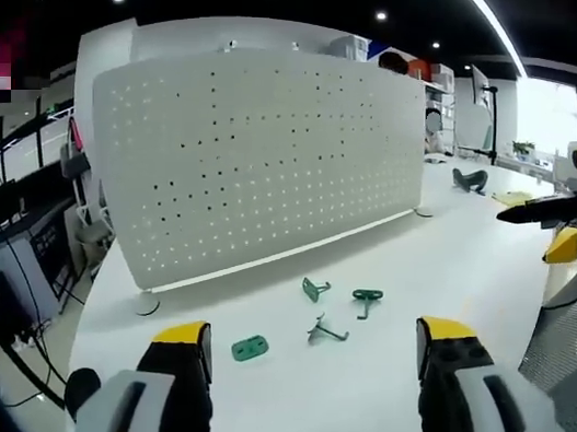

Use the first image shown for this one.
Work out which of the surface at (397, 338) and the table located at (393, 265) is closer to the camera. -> The surface at (397, 338) is the nearer one.
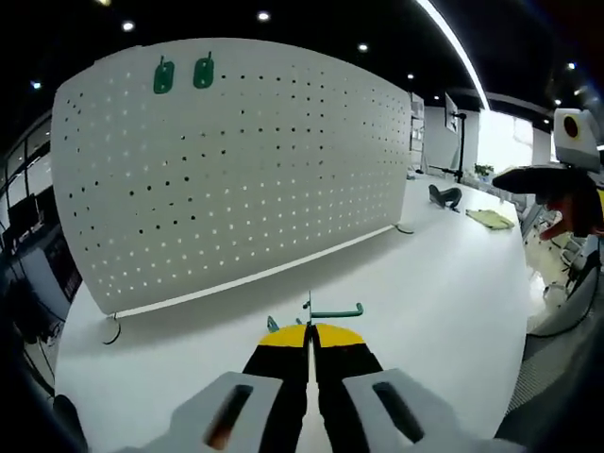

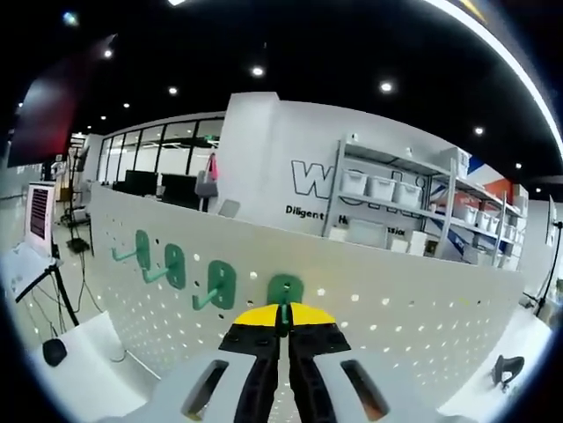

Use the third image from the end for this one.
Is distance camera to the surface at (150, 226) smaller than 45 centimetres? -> yes
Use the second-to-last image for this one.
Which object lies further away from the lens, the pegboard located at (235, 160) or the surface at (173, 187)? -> The pegboard located at (235, 160), it's more distant.
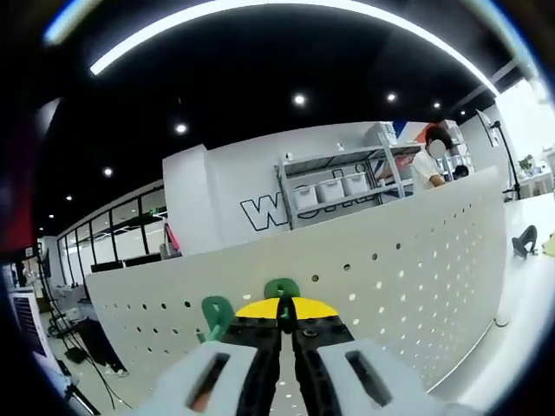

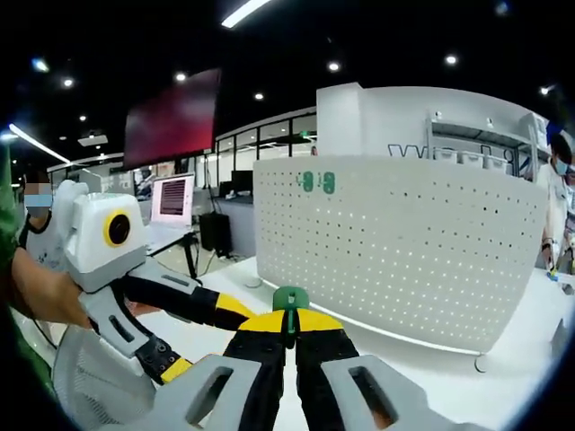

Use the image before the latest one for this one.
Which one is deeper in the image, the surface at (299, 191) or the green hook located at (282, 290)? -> My answer is the surface at (299, 191).
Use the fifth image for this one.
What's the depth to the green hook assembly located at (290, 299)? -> That's 12.1 centimetres.
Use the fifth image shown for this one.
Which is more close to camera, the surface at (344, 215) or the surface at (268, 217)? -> Should be the surface at (344, 215).
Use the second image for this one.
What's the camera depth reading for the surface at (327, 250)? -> I'd say 40.9 centimetres.
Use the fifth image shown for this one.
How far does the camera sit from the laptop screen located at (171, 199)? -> About 75.0 centimetres.
